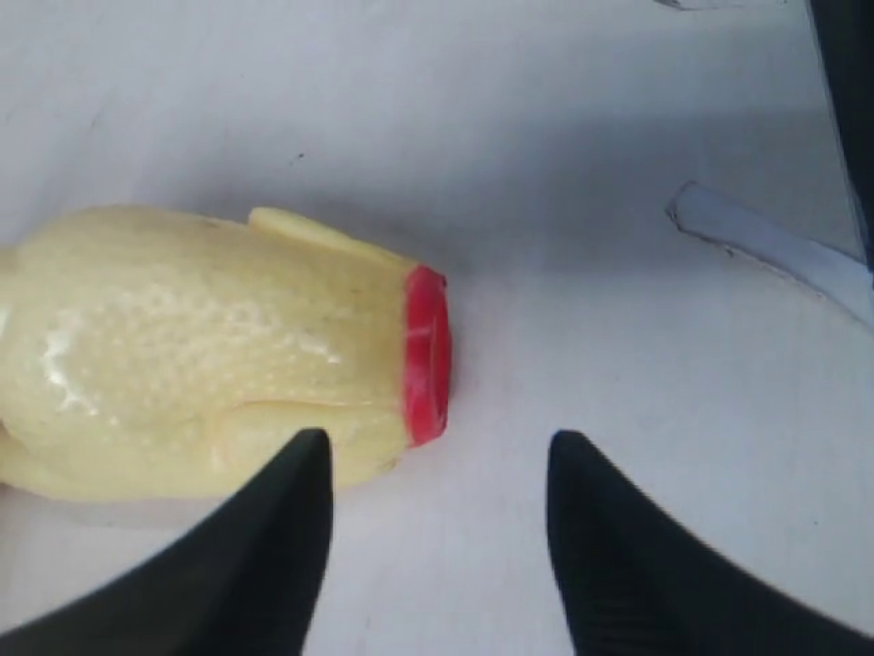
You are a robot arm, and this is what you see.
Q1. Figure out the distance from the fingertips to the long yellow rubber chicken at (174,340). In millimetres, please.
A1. ~86 mm.

